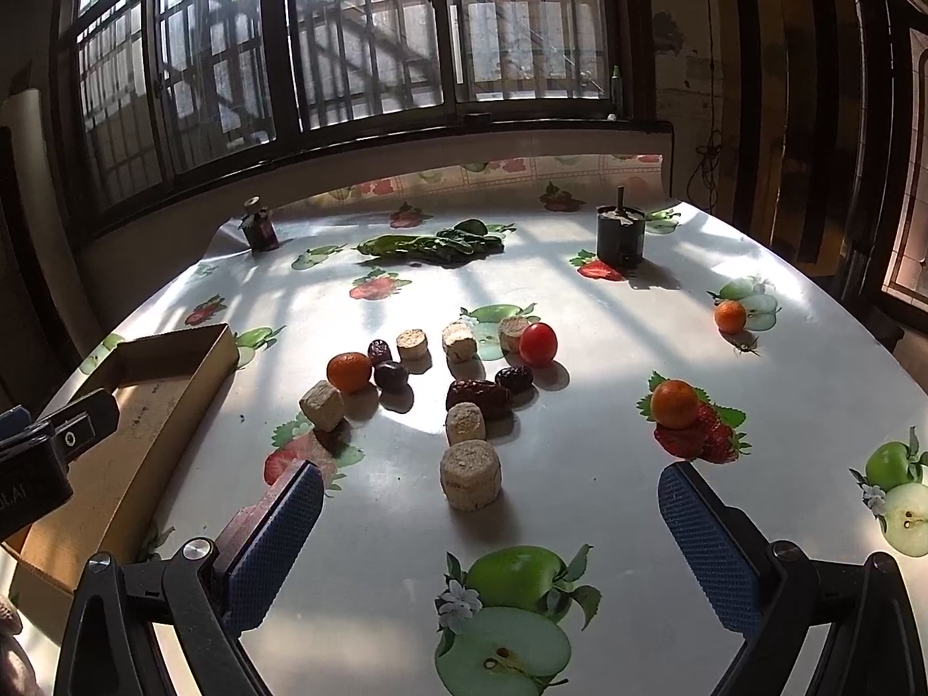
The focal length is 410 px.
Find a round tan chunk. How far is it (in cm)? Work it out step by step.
Pixel: (471, 462)
Edges: (440, 475), (501, 475)
Size in pixels = 501 − 440 = 61 px
Real size ≈ 3.2 cm
Distance from the camera = focal length × real size / size in pixels = 410 × 3.2 / 61 = 21.5 cm
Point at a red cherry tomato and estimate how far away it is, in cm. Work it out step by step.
Pixel: (538, 346)
Edges: (538, 322), (538, 367)
Size in pixels = 367 − 322 = 45 px
Real size ≈ 3.3 cm
Distance from the camera = focal length × real size / size in pixels = 410 × 3.3 / 45 = 30.1 cm
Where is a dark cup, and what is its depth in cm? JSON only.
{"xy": [619, 229], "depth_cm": 43.2}
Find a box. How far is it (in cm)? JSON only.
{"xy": [163, 382], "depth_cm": 32.7}
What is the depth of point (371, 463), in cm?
24.5
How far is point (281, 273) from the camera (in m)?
0.54
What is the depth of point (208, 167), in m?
1.26
